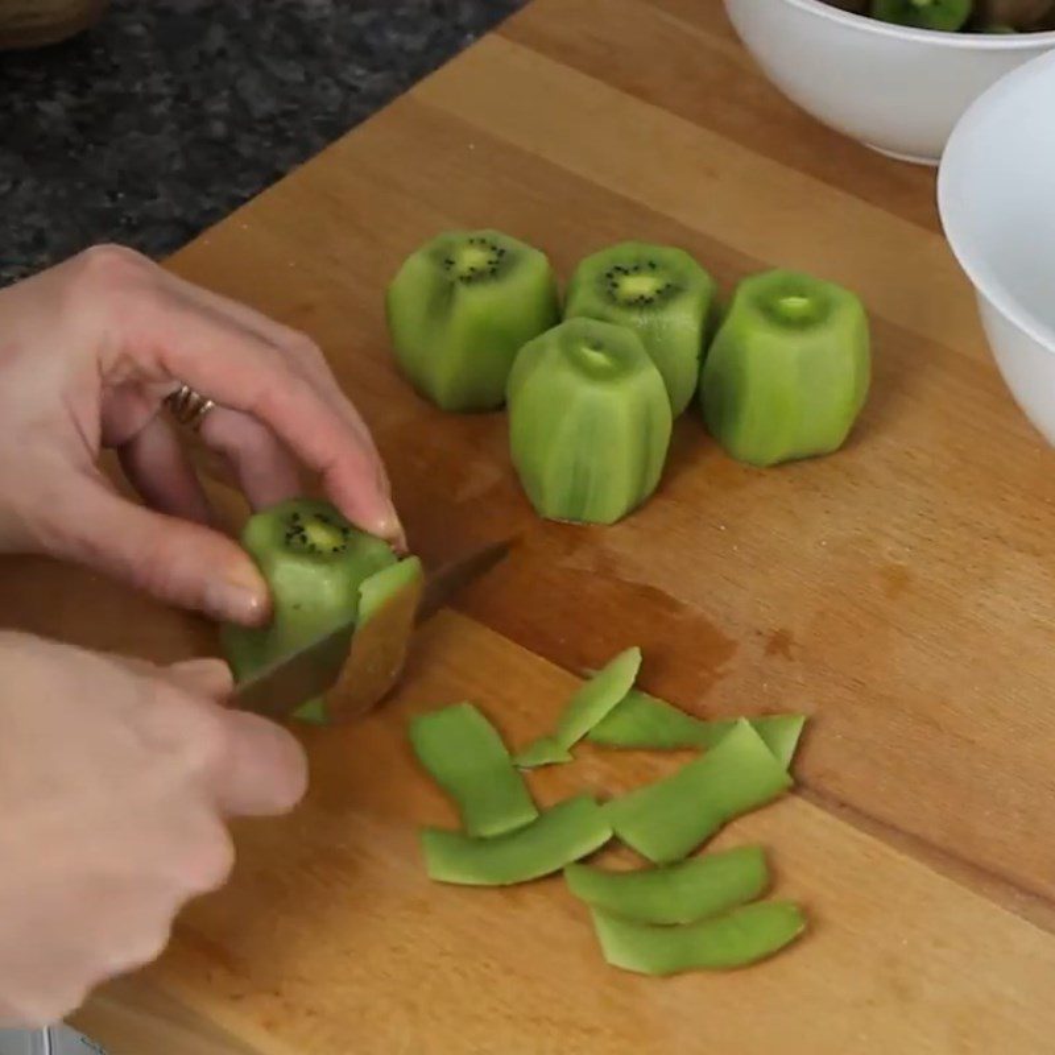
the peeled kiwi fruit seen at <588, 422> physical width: 1.7 in
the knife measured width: 0.8 in
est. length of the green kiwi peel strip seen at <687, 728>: 2.1 in
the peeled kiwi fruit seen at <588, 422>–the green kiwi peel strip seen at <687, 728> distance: 3.5 in
